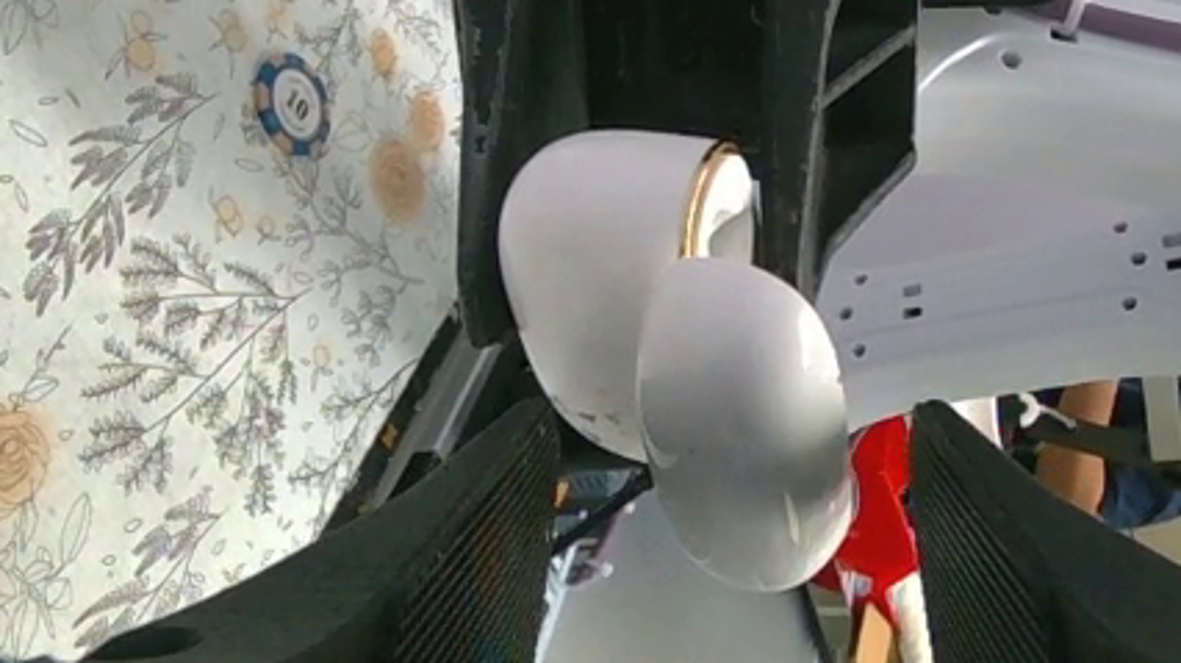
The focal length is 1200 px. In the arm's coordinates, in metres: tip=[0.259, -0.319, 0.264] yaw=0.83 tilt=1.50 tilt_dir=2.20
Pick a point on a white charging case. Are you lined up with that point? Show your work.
White charging case: pixel (619, 278)
Where the gripper would land, going straight down: left of the picture
Error right in the picture ≈ -0.022 m, ignoring height (the point only appears right of the landing spot because of the viewpoint)
Error up in the picture ≈ 0.009 m
Picture right, in the arm's axes = (cos(yaw), sin(yaw)) = (cos(0.83), sin(0.83)) = (0.675, 0.738)
Picture up, in the arm's axes = (-sin(yaw), cos(yaw)) = (-0.738, 0.675)
Move = error right × picture right + error up × picture up = -0.022 × (0.675, 0.738) + 0.009 × (-0.738, 0.675) = (-0.021, -0.010) m
Goal = tip + move = (0.259, -0.319) + (-0.021, -0.010) = (0.238, -0.329) m
Distance to move = √((-0.021)² + (-0.010)²) = 0.023 m
Lined up (within 0.02 m)? 0.023 ≥ 0.02, so no
